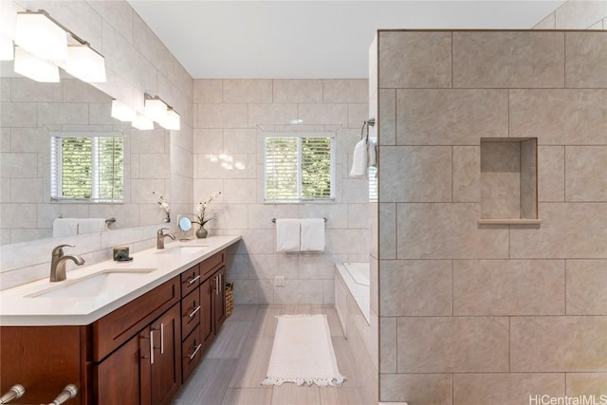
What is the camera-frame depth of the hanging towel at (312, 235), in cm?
327.9
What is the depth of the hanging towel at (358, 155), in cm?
159.6
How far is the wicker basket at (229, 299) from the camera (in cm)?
313.9
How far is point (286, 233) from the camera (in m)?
3.287
